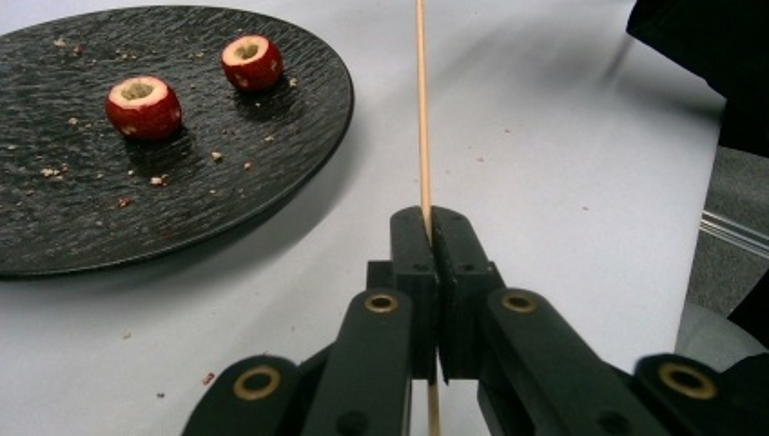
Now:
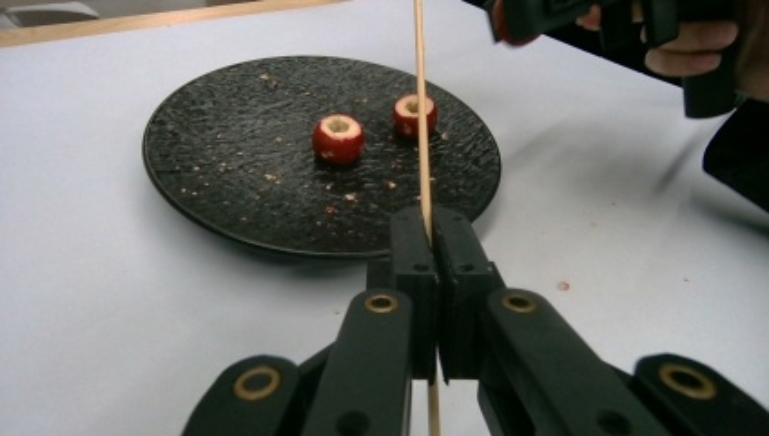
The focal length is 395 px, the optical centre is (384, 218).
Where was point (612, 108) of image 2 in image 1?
[513, 18]
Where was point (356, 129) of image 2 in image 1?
[161, 92]
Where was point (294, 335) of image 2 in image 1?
[65, 378]
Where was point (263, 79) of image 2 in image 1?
[60, 46]
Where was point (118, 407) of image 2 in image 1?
out of view
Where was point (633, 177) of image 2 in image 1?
[532, 94]
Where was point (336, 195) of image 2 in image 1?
[141, 180]
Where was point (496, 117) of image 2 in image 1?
[374, 49]
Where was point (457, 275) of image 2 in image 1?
on the gripper
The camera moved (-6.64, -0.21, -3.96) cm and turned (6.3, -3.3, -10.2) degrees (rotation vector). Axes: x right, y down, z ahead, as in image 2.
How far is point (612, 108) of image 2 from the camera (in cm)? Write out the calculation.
Same point in image 1: (513, 18)
Lens distortion: small
Without the rotation = (513, 18) rotated by (-6.3, 3.3, 10.2) degrees = (561, 93)
Shift in x = 561 - 612 = -51 px
Pixels from centre = 561 - 384 = 177 px
Depth = (focal length * move right - pixels from centre * move ahead) / shift = (395 * (-6.64) - 177 * (-3.96)) / (-51) = (-2622.8 - (-700.92)) / (-51) = -1921.88 / (-51) = 37.7 cm
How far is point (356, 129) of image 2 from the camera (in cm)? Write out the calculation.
Same point in image 1: (161, 92)
Lens distortion: small
Without the rotation = (161, 92) rotated by (-6.3, 3.3, 10.2) degrees = (217, 108)
Shift in x = 217 - 356 = -139 px
Pixels from centre = 217 - 384 = -167 px
Depth = (focal length * move right - pixels from centre * move ahead) / shift = (395 * (-6.64) - (-167) * (-3.96)) / (-139) = (-2622.8 - 661.32) / (-139) = -3284.12 / (-139) = 23.6 cm
